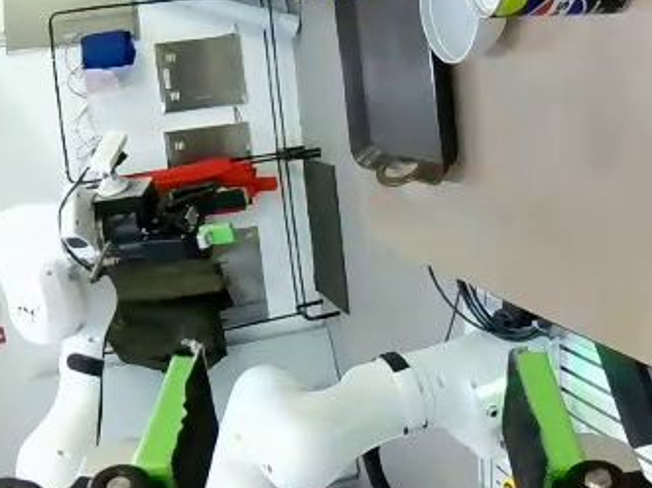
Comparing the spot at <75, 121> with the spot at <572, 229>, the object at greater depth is the spot at <75, 121>.
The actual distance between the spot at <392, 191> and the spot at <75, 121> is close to 318 cm.
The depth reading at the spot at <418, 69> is 78 cm.
